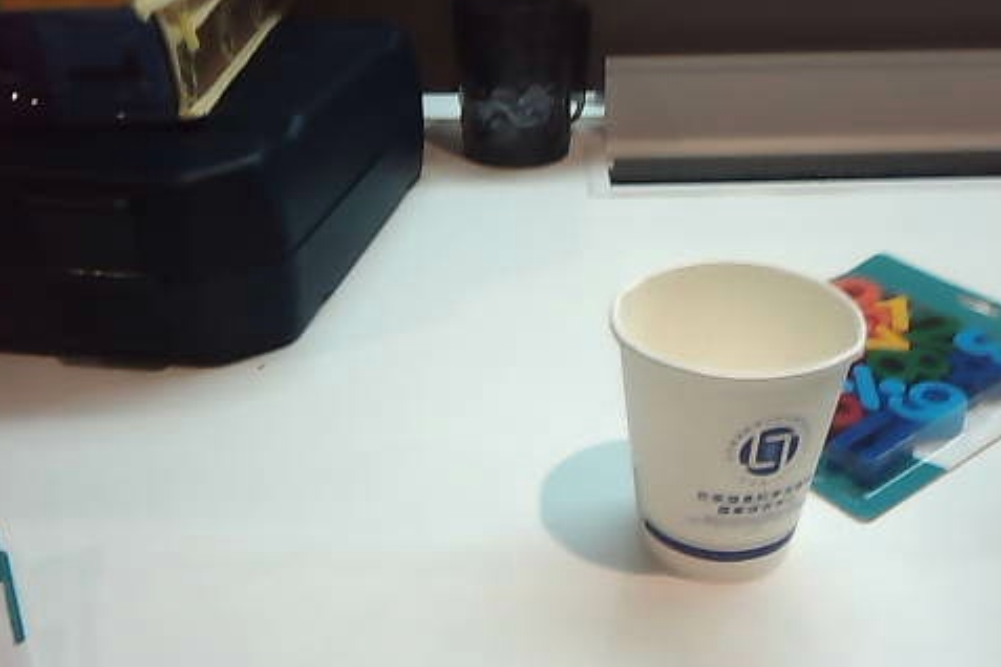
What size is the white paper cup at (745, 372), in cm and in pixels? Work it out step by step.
Physical span ~ 10.0 cm
Edge pixels: (729, 262), (773, 565)
Span in the image = sqrt((773 - 729)**2 + (565 - 262)**2) = 306 px
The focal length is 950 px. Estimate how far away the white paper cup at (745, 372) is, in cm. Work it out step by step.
Depth = focal length * physical span / span in the image = 950 * 10.0 / 306 = 31.0 cm
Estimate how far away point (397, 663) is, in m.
0.283
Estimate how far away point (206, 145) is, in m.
0.402
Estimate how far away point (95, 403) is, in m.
0.400
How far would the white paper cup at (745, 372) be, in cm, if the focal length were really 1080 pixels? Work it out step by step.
Depth = focal length * physical span / span in the image = 1080 * 10.0 / 306 = 35.3 cm
